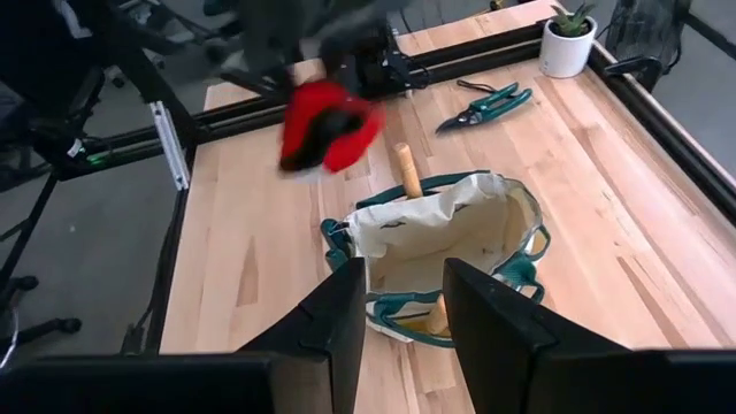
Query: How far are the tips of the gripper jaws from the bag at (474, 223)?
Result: Distance is 30.2 cm.
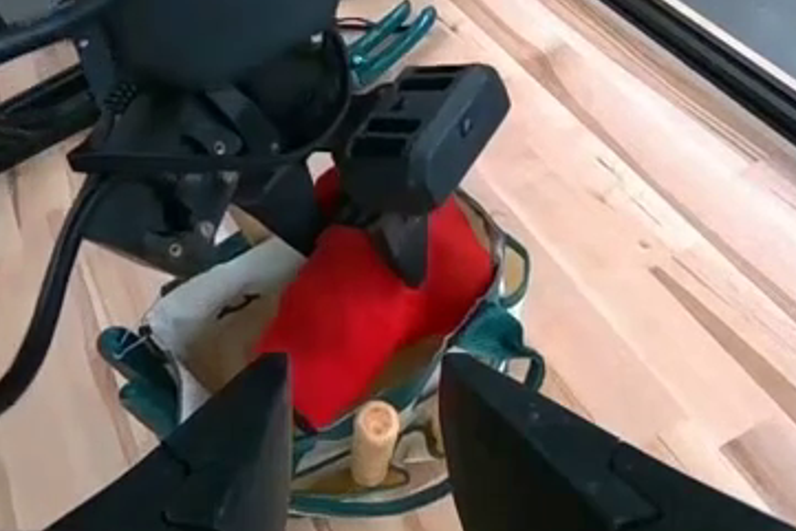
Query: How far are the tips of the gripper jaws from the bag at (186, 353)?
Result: Distance is 26.6 cm.
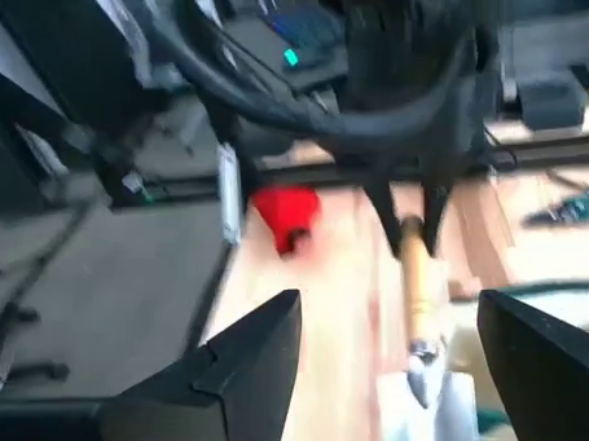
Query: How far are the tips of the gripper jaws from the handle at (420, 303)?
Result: Distance is 13.1 cm.
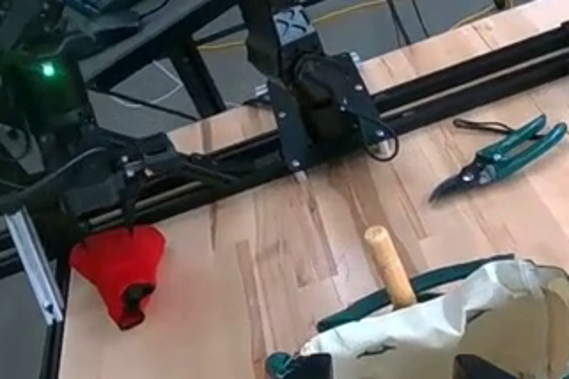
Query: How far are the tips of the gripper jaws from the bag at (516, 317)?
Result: Distance is 30.4 cm.
